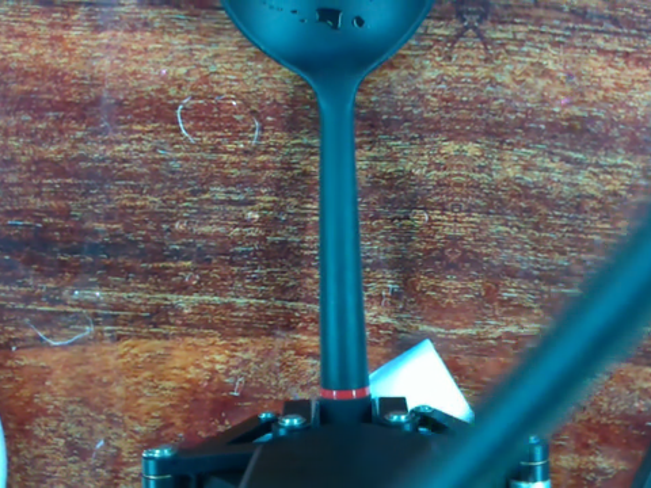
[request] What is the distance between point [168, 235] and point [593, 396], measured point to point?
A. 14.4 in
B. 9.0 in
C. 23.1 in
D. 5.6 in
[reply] B. 9.0 in
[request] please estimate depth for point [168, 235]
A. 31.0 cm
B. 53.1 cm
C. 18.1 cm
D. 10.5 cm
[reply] A. 31.0 cm
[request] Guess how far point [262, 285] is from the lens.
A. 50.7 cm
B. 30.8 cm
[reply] B. 30.8 cm
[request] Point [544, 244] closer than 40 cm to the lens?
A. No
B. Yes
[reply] B. Yes
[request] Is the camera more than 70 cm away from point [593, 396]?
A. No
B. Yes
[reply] A. No
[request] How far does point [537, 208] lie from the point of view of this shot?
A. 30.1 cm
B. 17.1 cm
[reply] A. 30.1 cm
